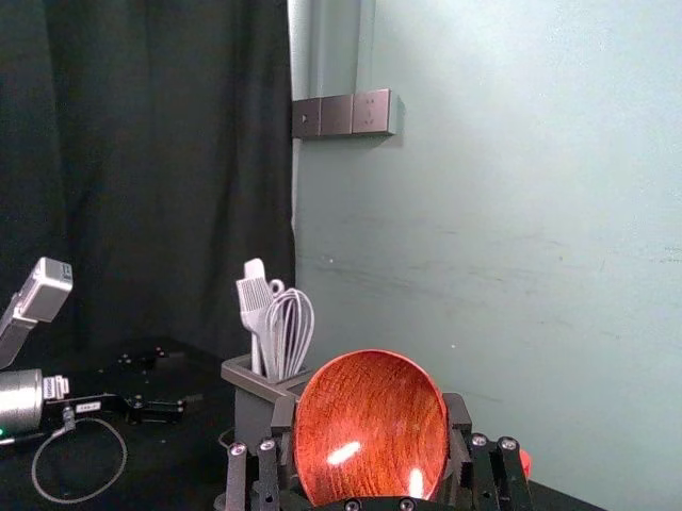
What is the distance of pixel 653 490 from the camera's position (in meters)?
0.686

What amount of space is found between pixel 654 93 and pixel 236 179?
79.9 centimetres

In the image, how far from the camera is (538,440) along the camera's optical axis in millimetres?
782

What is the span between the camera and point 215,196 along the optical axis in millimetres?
950

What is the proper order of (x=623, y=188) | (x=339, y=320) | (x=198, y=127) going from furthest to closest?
1. (x=339, y=320)
2. (x=198, y=127)
3. (x=623, y=188)

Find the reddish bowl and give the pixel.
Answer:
(372,427)

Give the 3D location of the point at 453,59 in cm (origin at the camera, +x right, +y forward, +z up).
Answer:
(21.8, 80.4, 38.1)

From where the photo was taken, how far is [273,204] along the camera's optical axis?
3.331 feet

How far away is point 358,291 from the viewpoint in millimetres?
979

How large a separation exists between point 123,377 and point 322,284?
0.613 metres

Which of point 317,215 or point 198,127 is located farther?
point 317,215

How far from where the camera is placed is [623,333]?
2.256 feet

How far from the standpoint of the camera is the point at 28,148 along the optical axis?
2.292 feet

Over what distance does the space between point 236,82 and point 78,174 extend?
0.385 metres

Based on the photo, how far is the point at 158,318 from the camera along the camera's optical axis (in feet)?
3.020

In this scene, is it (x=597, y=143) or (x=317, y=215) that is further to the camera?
(x=317, y=215)

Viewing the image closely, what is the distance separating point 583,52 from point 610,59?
0.137 feet

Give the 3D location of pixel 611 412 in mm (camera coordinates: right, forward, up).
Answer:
(462, 709, -266)
